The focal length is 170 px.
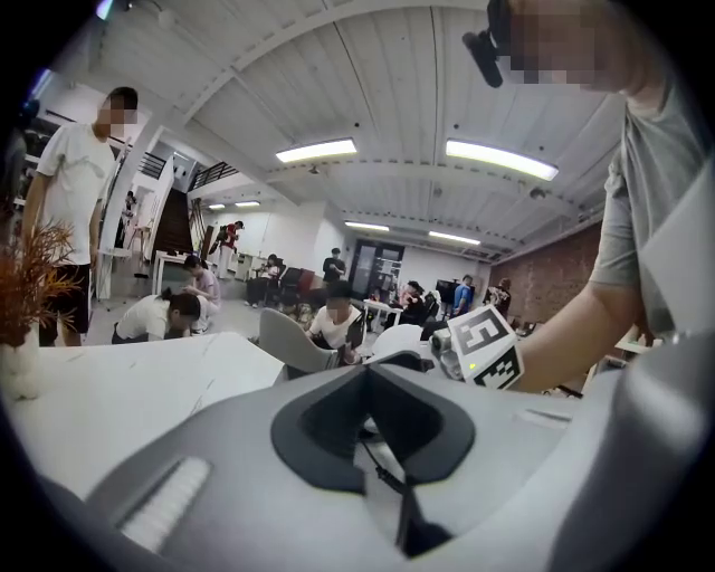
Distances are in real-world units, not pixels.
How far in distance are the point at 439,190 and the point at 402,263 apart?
223.9cm

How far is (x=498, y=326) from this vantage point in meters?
0.148

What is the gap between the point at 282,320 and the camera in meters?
0.698

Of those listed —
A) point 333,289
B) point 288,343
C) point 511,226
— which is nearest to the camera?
point 288,343

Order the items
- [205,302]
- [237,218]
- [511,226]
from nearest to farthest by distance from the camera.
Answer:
[205,302] < [511,226] < [237,218]

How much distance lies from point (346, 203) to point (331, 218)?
55.3cm

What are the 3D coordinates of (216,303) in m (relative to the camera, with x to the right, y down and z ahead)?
(-1.694, 0.235, 1.624)

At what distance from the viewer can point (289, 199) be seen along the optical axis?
150.36 inches

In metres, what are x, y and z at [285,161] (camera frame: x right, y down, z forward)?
(-1.083, -1.769, 2.011)

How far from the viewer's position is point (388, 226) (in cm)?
416.7

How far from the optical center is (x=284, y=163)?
8.750 feet

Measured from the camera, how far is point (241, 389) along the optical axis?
0.259 m

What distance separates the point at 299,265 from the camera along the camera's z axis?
398.1 cm

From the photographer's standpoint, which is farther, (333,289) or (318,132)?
(318,132)

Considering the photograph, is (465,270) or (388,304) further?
(465,270)

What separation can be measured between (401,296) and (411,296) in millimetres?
186

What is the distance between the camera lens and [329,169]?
2.570 meters

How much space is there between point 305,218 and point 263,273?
5.647ft

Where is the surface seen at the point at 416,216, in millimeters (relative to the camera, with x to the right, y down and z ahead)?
(1349, -1630, 3814)

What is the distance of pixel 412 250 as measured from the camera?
4.496m

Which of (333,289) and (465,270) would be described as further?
(465,270)

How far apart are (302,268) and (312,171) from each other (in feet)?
7.151

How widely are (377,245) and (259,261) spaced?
10.397 feet
